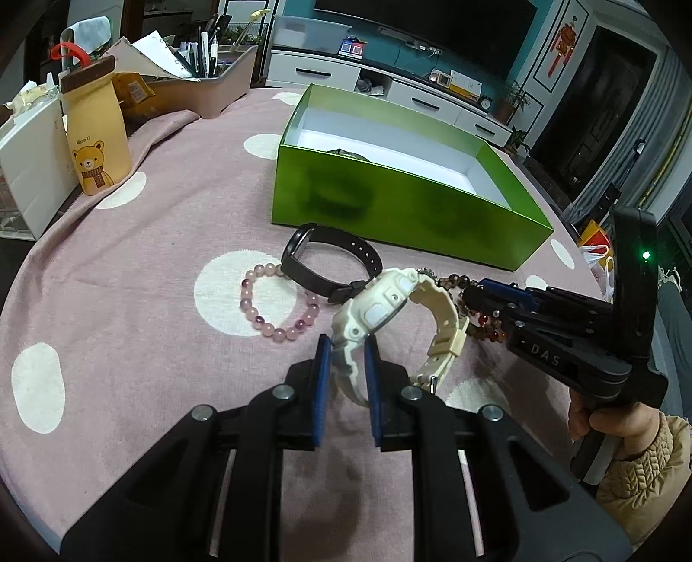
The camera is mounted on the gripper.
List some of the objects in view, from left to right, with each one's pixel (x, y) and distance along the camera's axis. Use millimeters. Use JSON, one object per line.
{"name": "pink bead bracelet", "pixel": [279, 335], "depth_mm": 156}
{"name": "white tv cabinet", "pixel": [287, 68], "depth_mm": 1310}
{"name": "black smart band", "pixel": [335, 292], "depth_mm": 171}
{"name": "green box", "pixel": [366, 167], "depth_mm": 172}
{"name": "green potted plant", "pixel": [514, 99], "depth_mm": 1662}
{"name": "green potted plant", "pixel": [515, 141], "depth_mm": 2007}

